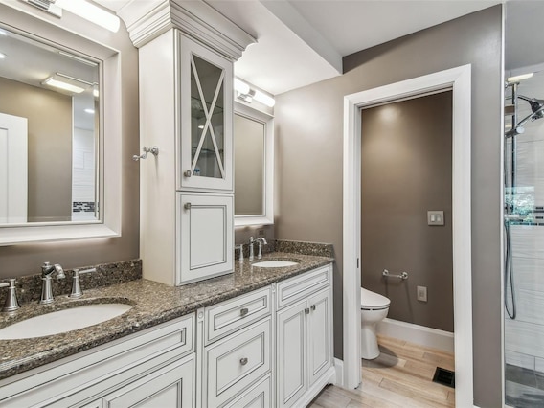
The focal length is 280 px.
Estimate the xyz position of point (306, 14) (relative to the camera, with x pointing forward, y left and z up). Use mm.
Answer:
(1636, -196, 1087)

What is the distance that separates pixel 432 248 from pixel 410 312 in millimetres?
641

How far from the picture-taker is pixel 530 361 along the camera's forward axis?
6.14 feet

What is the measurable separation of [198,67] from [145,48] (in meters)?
0.29

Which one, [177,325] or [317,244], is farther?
[317,244]

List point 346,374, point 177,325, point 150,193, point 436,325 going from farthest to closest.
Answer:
point 436,325 → point 346,374 → point 150,193 → point 177,325

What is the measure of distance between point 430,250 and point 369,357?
1078 mm

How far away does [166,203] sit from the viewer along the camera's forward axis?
1.36 meters

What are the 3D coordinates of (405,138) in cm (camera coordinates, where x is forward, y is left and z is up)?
(271, -128, 63)

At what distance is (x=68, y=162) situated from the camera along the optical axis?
4.34 feet

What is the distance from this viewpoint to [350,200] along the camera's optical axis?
2006 mm

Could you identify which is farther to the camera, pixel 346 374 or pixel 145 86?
pixel 346 374

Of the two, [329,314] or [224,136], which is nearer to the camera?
[224,136]

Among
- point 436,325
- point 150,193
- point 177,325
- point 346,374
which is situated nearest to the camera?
point 177,325

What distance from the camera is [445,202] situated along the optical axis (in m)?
2.48

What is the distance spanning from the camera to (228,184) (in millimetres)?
1625

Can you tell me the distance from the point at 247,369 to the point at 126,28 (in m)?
1.78

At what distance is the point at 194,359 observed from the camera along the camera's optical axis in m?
1.09

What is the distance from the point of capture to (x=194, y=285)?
135 centimetres

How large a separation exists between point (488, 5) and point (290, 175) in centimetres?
156

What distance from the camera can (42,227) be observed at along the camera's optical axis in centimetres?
122

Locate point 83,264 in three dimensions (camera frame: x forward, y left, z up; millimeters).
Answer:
(1301, 853, -276)

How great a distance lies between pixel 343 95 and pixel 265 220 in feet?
3.71
